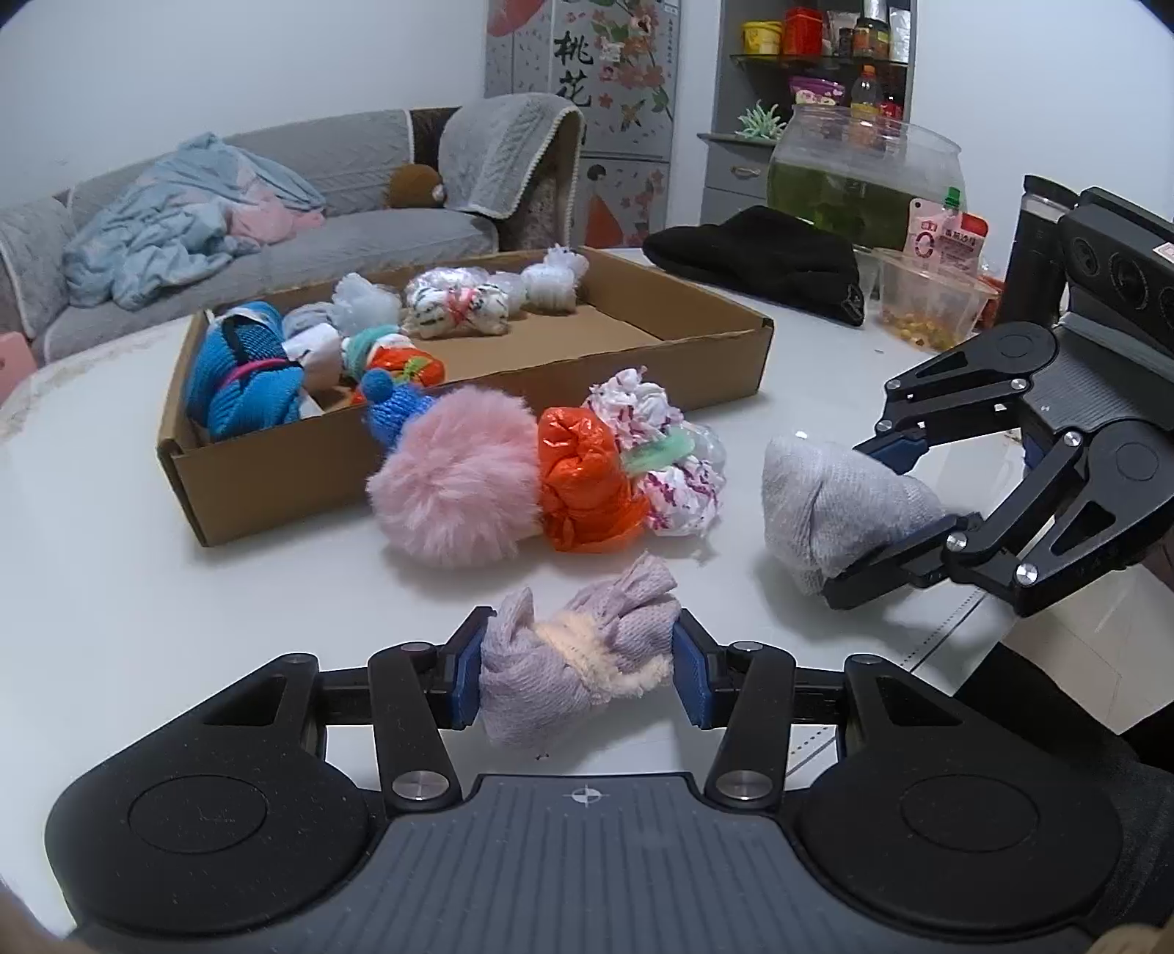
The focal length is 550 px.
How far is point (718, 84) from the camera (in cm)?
133.3
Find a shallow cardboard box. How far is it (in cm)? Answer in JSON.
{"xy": [294, 469], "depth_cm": 19.5}
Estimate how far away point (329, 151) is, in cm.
133.2
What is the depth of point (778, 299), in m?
0.529
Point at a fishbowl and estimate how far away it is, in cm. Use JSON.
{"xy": [866, 176], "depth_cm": 54.1}
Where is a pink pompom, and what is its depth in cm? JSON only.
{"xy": [454, 477], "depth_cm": 17.3}
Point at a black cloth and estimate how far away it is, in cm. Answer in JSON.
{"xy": [762, 257], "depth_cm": 52.3}
